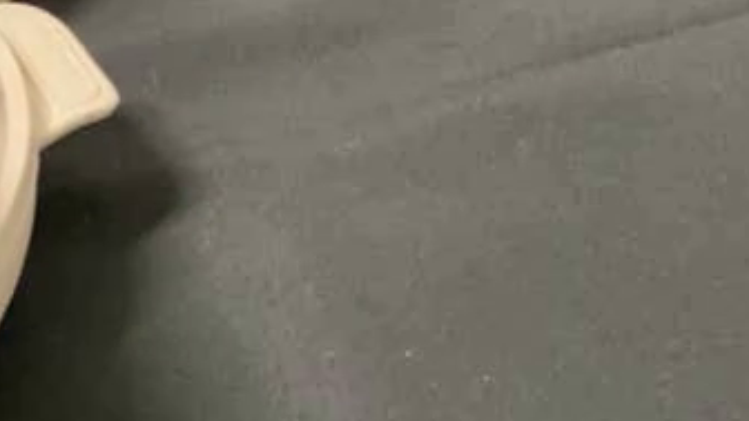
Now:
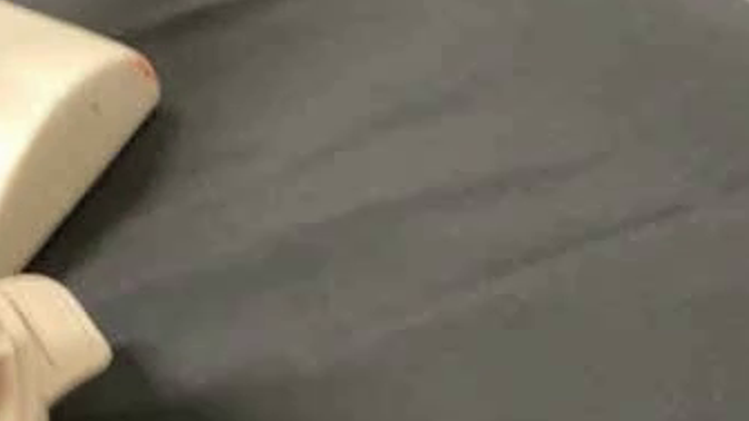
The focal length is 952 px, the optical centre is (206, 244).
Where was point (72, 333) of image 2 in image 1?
[68, 73]
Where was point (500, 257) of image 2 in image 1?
[580, 38]
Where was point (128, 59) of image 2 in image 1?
out of view
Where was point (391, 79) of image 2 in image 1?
out of view
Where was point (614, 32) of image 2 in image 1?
out of view
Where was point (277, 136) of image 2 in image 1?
out of view
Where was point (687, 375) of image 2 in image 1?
out of view
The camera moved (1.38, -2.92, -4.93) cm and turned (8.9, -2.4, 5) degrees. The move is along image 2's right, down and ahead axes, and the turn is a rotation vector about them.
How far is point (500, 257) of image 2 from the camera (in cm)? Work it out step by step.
Match in image 1: (580, 38)
Lens distortion: small
With the camera's turn undone = (580, 38) rotated by (-8.9, 2.4, -5) degrees = (604, 154)
Parallax in x = 604 - 500 = 104 px
Pixels from centre = 604 - 206 = 398 px
Depth = (focal length · move right - pixels from centre · move ahead) / parallax = (952 · 1.38 - 398 · (-4.93)) / 104 = (1313.76 - (-1962.14)) / 104 = 3275.9 / 104 = 31.5 cm
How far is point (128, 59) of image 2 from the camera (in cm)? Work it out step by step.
Match in image 1: out of view, so can't triangulate
Estimated depth ≈ 39.0 cm
